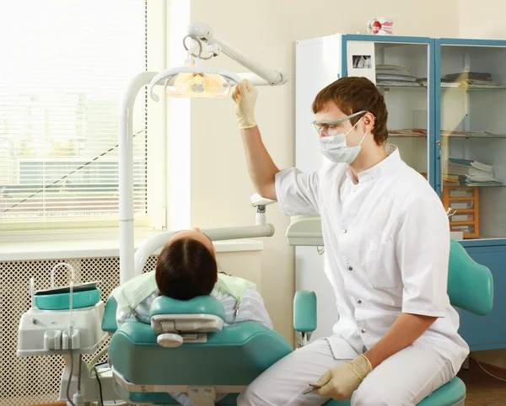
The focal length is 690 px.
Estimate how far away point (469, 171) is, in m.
3.619
